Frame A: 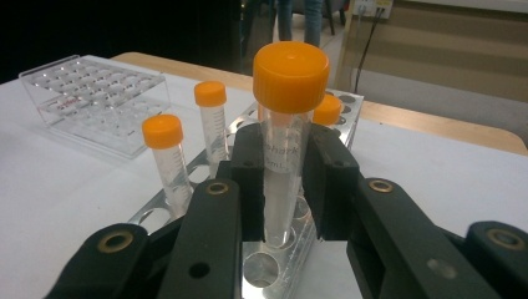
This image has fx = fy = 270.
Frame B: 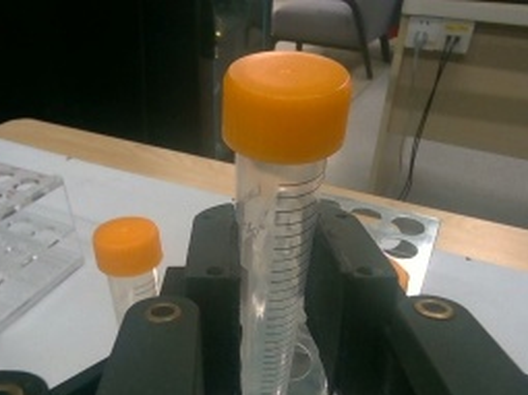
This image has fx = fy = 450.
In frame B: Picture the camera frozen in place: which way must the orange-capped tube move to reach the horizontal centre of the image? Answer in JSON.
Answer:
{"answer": "right"}
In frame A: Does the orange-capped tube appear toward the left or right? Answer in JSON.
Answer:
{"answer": "left"}
